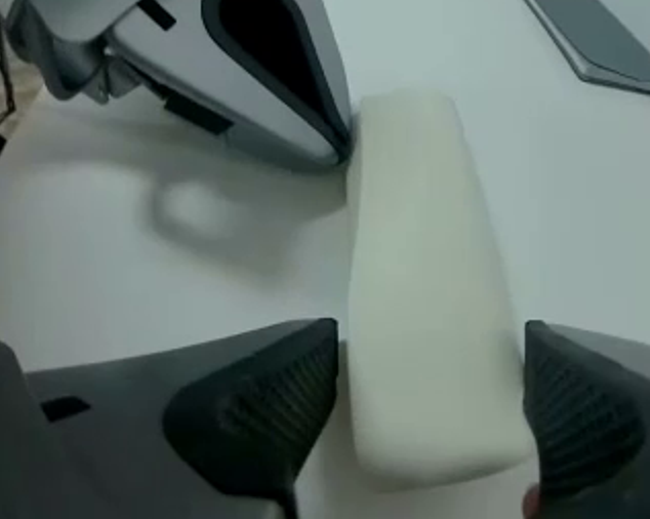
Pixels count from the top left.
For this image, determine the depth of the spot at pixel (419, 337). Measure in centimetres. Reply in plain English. The depth of the spot at pixel (419, 337) is 10.8 centimeters.
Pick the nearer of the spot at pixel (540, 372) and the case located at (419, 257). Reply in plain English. Of the spot at pixel (540, 372) and the case located at (419, 257), the one in front from the camera's view is the spot at pixel (540, 372).
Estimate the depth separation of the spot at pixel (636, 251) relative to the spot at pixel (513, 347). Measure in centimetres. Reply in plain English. Relative to the spot at pixel (513, 347), the spot at pixel (636, 251) is further back by 3.5 centimeters.
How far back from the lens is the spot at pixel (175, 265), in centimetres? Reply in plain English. Measured from the camera, the spot at pixel (175, 265) is 15.1 centimeters away.
